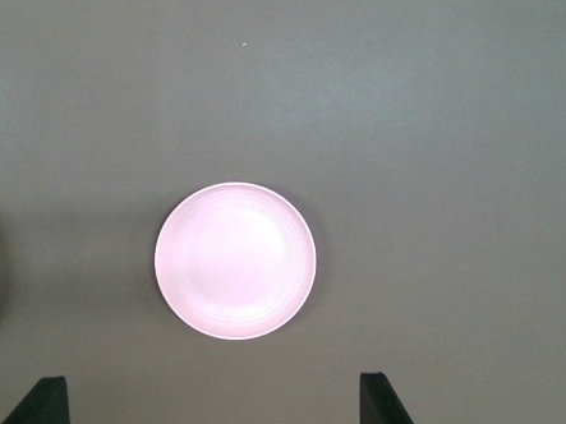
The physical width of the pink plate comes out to 19.6 cm.
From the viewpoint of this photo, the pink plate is 61.9 cm away.
